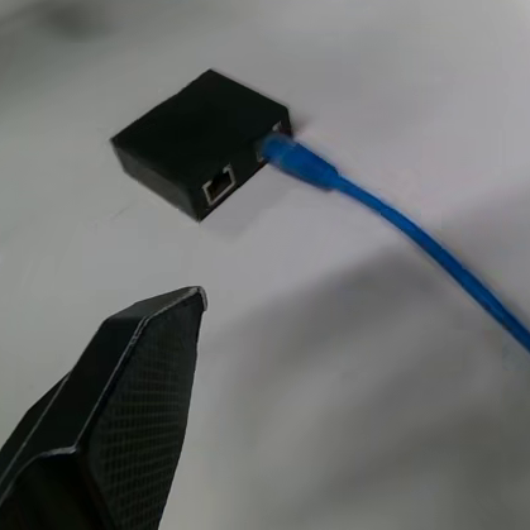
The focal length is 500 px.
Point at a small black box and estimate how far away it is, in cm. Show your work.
Pixel: (190, 149)
Edge pixels: (147, 187), (255, 92)
Size in pixels = sqrt((255 - 147)^2 + (187 - 92)^2) = 144 px
Real size ≈ 5.6 cm
Distance from the camera = focal length * real size / size in pixels = 500 * 5.6 / 144 = 19.4 cm
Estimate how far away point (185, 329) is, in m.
0.089
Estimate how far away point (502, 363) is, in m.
0.148
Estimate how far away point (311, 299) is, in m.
0.163
